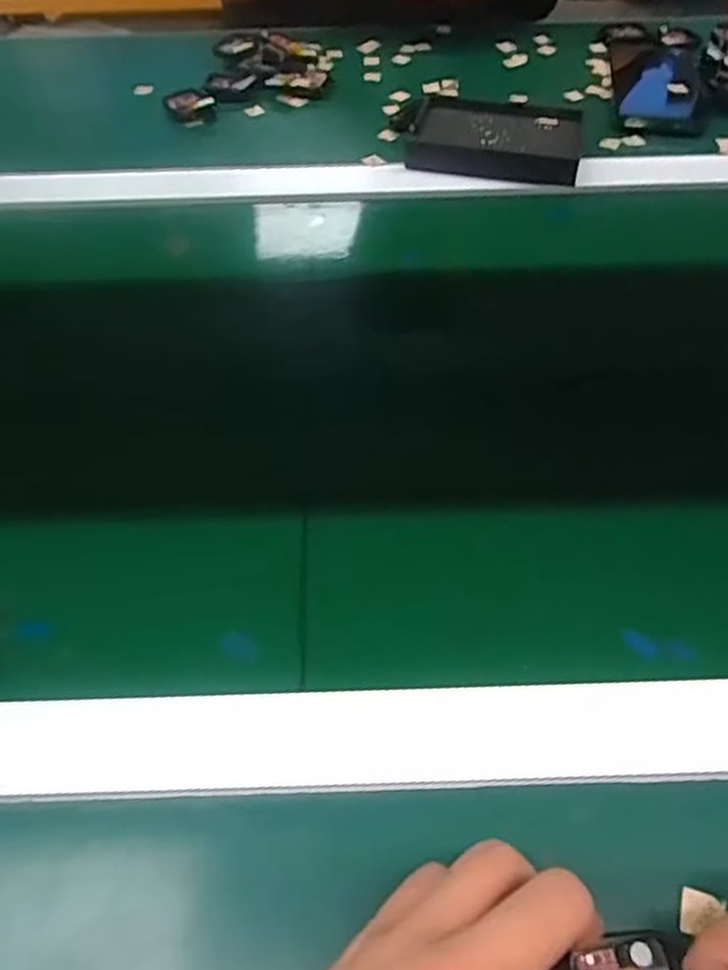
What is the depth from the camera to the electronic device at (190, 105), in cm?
64.8
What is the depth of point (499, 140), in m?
0.593
